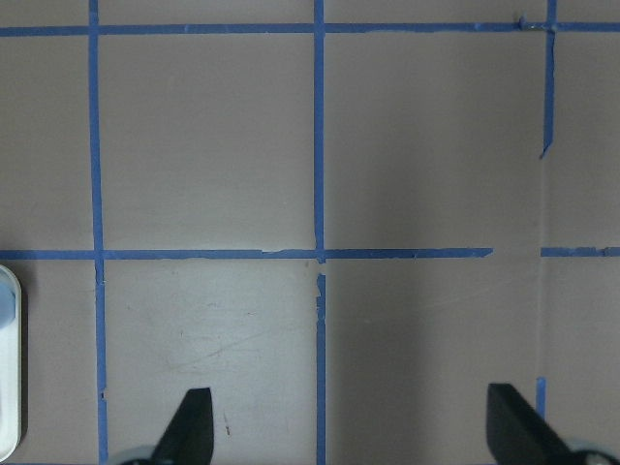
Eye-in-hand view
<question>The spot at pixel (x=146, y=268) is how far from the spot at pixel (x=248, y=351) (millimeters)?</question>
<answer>142</answer>
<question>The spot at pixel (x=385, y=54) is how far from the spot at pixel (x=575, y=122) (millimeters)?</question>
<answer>216</answer>
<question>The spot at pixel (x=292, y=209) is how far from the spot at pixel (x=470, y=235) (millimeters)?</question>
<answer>194</answer>
